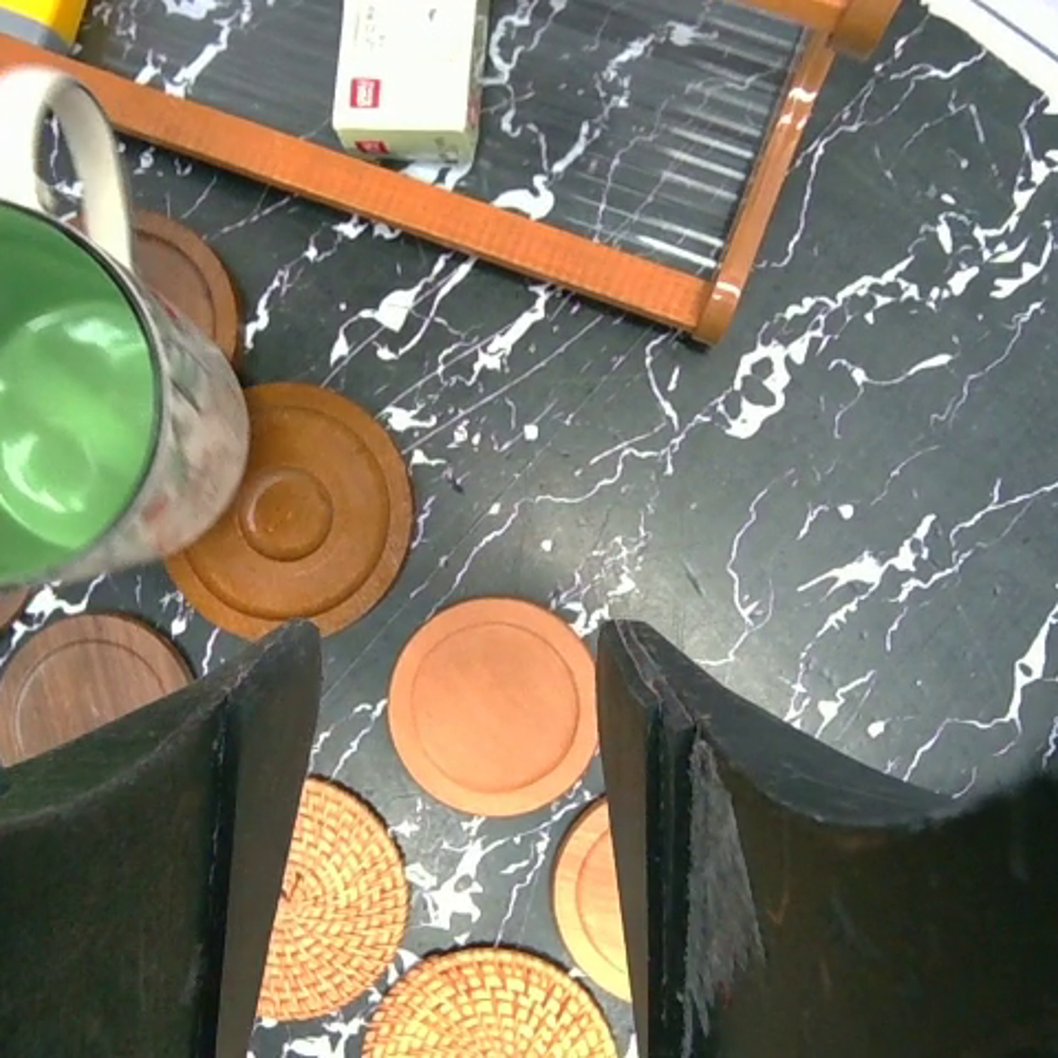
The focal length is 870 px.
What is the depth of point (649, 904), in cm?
10.4
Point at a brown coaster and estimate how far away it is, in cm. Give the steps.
Location: (342, 913)
Edges: (320, 1014), (366, 805)
Size in pixels = √((366 - 320)² + (1014 - 805)²) = 214 px
Real size ≈ 8.8 cm
Depth = focal length · real size / size in pixels = 870 · 8.8 / 214 = 35.8 cm
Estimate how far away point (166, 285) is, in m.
0.374
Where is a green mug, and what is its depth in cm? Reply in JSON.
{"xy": [40, 424], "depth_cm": 28.4}
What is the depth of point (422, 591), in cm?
36.9
